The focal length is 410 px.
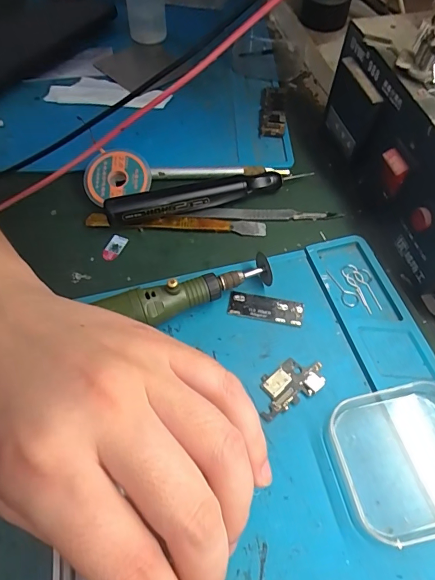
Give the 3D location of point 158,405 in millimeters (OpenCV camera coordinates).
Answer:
(-20, 39, 136)

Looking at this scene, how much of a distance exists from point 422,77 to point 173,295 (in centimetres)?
17.6

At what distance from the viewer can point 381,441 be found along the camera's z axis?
0.661 feet

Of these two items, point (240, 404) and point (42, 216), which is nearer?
point (240, 404)

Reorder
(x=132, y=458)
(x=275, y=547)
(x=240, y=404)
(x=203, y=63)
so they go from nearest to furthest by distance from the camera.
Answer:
(x=132, y=458), (x=240, y=404), (x=275, y=547), (x=203, y=63)

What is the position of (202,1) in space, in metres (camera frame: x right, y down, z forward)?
(-0.016, -0.304, 0.429)

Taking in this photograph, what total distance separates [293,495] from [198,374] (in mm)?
86

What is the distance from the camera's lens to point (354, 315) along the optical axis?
24.1cm

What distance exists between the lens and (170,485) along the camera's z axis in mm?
122

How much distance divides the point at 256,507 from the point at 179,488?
0.08 meters

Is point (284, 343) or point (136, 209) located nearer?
point (284, 343)

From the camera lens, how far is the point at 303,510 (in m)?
0.19

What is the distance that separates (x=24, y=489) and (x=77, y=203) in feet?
0.70

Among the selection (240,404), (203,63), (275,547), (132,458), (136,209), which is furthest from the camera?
(136,209)

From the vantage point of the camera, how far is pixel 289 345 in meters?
0.23

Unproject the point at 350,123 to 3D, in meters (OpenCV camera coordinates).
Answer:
(0.085, -0.106, 0.258)

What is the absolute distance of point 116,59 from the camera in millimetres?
375

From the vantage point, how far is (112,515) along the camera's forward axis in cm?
11.7

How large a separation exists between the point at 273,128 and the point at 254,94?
49 mm

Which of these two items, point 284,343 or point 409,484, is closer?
point 409,484

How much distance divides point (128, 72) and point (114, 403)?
369 mm

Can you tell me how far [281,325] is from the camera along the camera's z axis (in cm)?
23.6

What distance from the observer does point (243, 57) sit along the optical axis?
1.217ft
